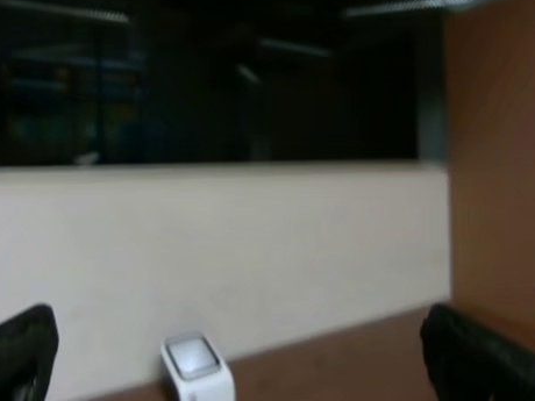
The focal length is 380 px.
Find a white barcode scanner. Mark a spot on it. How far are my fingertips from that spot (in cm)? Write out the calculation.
Where the fingertips would meet: at (233, 326), depth ≈ 9.5 cm
White barcode scanner: at (194, 362), depth ≈ 59.8 cm
Ahead = object depth - fingertip depth = 59.8 - 9.5 = 50.3 cm
Right of the fingertips ≈ -6.7 cm
Down from the fingertips ≈ 23.6 cm
Total distance = sqrt(ahead^2 + right^2 + down^2) = sqrt(50.3^2 + (-6.7)^2 + 23.6^2) = 56.0 cm
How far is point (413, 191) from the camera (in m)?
0.982
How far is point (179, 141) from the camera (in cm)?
71.1
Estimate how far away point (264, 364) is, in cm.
72.6
